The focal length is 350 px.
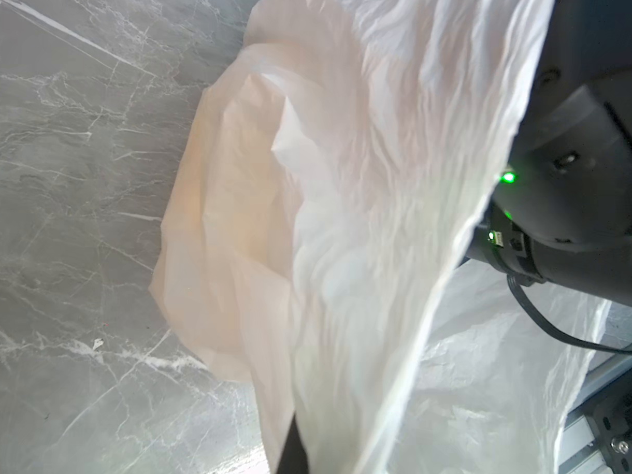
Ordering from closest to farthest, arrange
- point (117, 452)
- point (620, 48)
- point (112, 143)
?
point (620, 48) < point (117, 452) < point (112, 143)

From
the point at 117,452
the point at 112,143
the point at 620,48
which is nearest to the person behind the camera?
the point at 620,48

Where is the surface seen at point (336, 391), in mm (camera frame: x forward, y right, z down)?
(79, 5, 31)

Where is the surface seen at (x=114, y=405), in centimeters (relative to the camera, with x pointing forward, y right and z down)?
(26.2, -14.3, 11.1)

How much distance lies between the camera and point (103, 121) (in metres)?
0.281

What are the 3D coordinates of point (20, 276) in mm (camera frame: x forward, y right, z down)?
(259, -213, 25)

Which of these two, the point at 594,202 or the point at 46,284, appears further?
the point at 46,284

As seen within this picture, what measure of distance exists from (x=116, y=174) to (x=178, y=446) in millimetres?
197

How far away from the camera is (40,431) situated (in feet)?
0.830

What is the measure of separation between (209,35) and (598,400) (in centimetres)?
48.1

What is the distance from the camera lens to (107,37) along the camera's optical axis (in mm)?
289

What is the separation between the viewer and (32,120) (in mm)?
271

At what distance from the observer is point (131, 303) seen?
27.1 centimetres

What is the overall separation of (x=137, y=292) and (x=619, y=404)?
441 millimetres

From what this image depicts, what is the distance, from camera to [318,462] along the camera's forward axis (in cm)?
7.4

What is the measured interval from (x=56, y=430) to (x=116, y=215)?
0.143 meters

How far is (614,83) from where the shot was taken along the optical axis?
71mm

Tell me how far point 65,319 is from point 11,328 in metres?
0.033

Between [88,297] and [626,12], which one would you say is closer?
[626,12]

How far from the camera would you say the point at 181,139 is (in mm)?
291

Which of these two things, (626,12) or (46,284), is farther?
(46,284)

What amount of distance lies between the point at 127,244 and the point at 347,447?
0.255 meters

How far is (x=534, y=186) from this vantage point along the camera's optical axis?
0.087m
